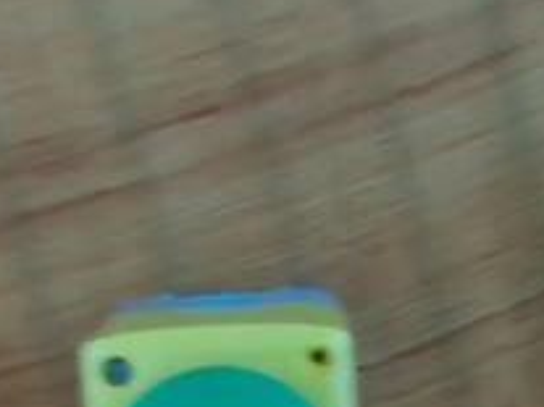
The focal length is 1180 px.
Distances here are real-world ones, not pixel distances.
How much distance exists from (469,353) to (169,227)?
104 millimetres

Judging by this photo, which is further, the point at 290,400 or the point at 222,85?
the point at 222,85

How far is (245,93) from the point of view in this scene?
0.373 meters

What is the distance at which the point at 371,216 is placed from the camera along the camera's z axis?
0.376 m

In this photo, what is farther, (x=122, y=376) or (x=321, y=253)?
(x=321, y=253)

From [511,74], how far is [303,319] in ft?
0.368

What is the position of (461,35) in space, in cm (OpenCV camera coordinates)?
(6.0, -5.3, 37.2)

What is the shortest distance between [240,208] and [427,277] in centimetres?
6.4

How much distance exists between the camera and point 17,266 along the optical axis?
0.377 m

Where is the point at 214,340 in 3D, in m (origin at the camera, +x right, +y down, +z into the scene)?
(-0.015, 0.036, 0.311)

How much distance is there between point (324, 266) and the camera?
37.8cm

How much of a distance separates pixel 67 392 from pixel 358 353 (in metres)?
0.093

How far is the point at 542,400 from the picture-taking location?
1.251 feet

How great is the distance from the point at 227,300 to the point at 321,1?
0.098 metres

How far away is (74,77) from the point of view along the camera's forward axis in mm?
372

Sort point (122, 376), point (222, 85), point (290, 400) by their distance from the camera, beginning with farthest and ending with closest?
1. point (222, 85)
2. point (122, 376)
3. point (290, 400)

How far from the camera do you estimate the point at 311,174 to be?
1.231 feet

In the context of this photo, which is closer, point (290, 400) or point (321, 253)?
point (290, 400)

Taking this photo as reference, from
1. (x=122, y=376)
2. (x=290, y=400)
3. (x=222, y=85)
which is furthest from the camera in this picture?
(x=222, y=85)

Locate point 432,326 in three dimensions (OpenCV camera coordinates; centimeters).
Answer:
(5.2, 4.0, 37.9)

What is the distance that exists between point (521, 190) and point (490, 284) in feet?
0.105

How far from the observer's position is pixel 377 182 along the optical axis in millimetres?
375

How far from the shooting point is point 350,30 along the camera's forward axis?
1.219ft
